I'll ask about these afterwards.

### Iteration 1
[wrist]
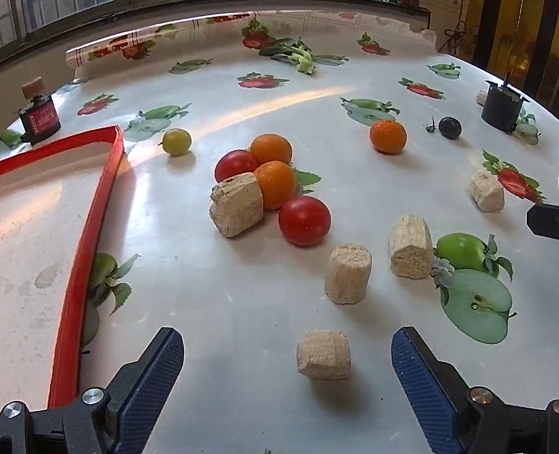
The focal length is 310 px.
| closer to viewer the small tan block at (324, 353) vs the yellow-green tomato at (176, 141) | the small tan block |
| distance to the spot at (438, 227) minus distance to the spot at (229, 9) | -896 mm |
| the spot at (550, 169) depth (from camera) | 300 mm |

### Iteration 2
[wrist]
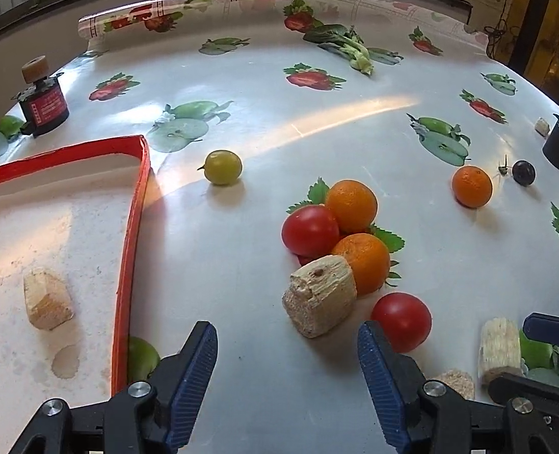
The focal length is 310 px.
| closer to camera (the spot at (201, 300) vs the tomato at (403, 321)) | the tomato at (403, 321) |
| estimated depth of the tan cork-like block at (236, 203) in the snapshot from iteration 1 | 192 mm |
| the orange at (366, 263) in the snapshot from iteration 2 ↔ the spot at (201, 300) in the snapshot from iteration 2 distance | 94 mm |
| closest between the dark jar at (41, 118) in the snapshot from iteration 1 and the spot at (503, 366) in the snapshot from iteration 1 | the spot at (503, 366) in the snapshot from iteration 1 |
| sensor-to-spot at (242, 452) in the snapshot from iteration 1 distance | 113 mm |
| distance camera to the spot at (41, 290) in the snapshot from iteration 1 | 170 mm |
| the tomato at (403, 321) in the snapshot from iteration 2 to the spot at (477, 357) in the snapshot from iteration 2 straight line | 67 mm |
